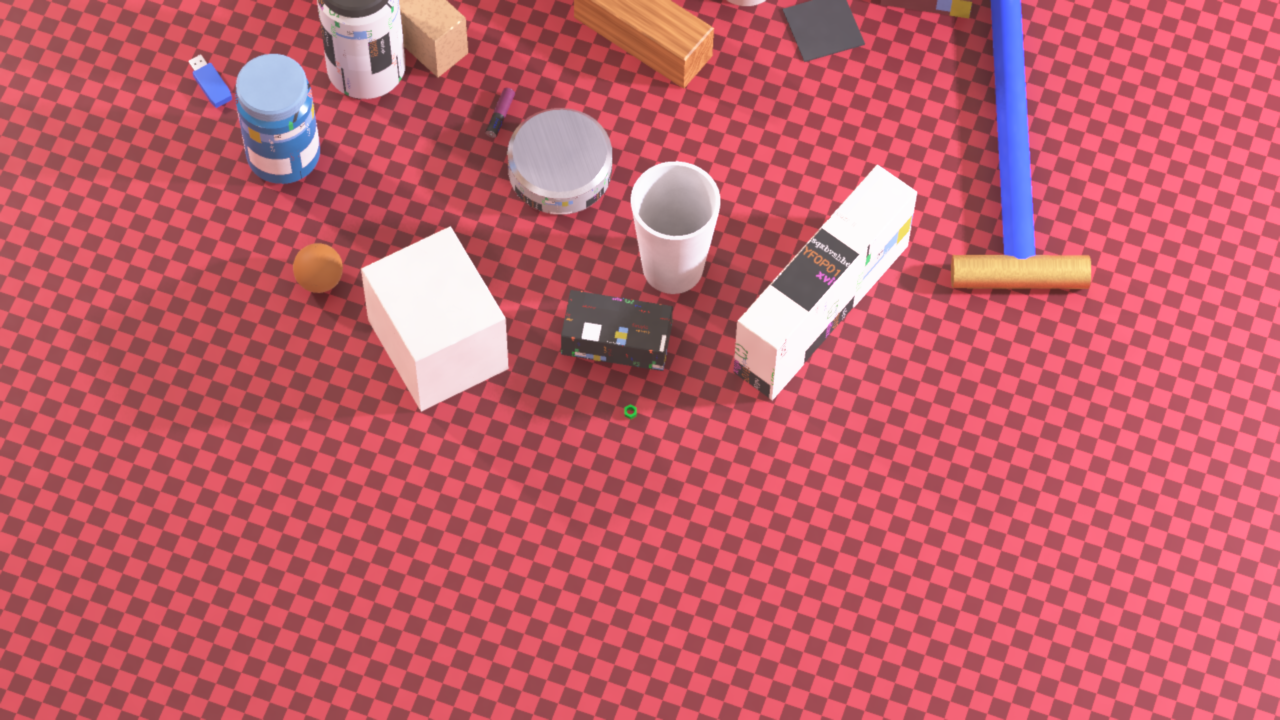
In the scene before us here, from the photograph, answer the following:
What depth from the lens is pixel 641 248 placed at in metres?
2.644

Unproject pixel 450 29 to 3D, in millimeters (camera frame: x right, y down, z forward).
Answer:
(-155, -271, 2735)

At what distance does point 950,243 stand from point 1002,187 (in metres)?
0.063

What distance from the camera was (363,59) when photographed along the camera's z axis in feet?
8.884

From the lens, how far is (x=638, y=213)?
263.0 cm

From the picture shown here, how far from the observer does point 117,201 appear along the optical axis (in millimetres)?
2725

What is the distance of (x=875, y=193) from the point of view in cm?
263.1

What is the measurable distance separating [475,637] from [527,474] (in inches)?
5.61

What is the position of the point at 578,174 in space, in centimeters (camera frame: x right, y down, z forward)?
(-5.0, -15.0, 270.0)

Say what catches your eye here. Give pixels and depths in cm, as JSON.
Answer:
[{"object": "box", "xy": [616, 330], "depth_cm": 263.9}, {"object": "cup", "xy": [674, 224], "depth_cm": 268.8}]

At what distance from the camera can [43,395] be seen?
104.22 inches

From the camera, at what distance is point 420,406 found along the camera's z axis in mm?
2635

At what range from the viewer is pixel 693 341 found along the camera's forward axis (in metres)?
2.674

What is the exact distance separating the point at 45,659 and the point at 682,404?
535 millimetres

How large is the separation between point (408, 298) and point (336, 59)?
0.248 m

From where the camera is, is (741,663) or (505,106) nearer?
(741,663)

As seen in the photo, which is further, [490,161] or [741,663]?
[490,161]

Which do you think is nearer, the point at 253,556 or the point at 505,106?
the point at 253,556
